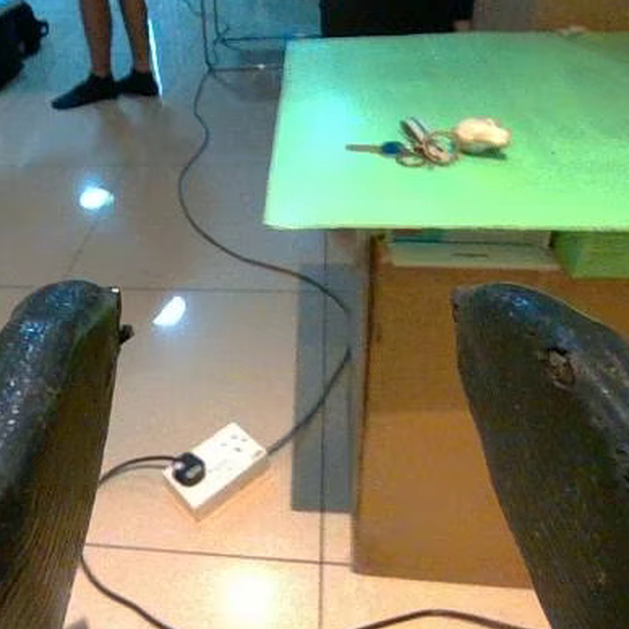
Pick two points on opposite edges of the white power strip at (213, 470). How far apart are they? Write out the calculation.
True size ≈ 13.1 cm
Edge pixels: (179, 497), (254, 440)
Size in the image = √((254 - 179)² + (497 - 440)²) = 94 px
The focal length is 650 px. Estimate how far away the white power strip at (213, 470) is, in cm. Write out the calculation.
Depth = focal length × true size / size in the image = 650 × 13.1 / 94 = 90.6 cm
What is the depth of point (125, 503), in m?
0.91
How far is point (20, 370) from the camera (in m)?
0.07
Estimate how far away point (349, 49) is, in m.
0.78
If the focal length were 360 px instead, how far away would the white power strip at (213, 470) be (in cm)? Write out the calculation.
Depth = focal length × true size / size in the image = 360 × 13.1 / 94 = 50.2 cm
